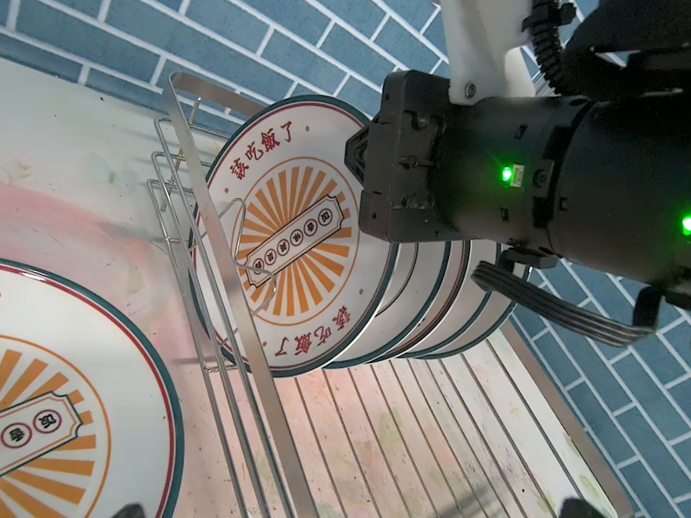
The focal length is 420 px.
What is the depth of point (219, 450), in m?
0.280
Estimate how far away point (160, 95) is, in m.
0.482
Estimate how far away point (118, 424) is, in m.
0.249
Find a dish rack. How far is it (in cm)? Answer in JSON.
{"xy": [402, 467], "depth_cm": 37.1}
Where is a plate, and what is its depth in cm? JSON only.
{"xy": [282, 185], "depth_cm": 30.8}
